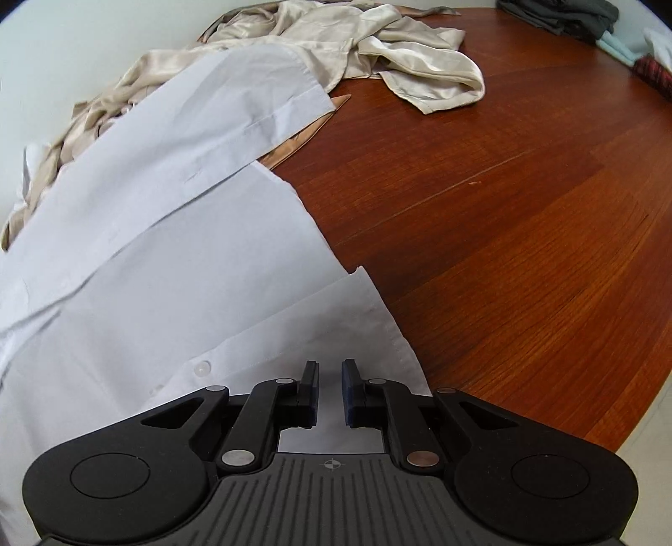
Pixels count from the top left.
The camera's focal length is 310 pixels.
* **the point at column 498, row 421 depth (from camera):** 2.8 in
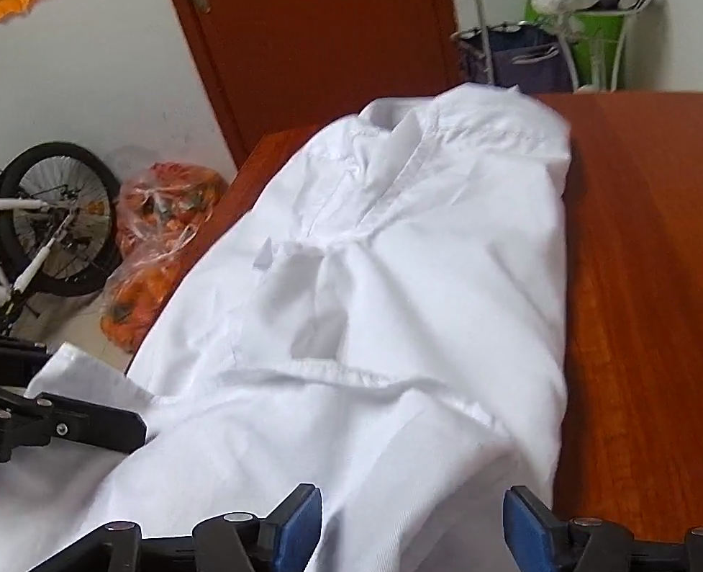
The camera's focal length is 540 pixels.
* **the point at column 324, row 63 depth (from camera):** 72.2 in
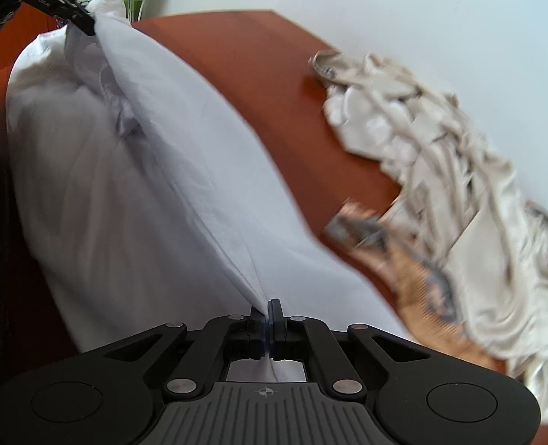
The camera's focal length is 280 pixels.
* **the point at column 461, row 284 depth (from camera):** 10.3 in
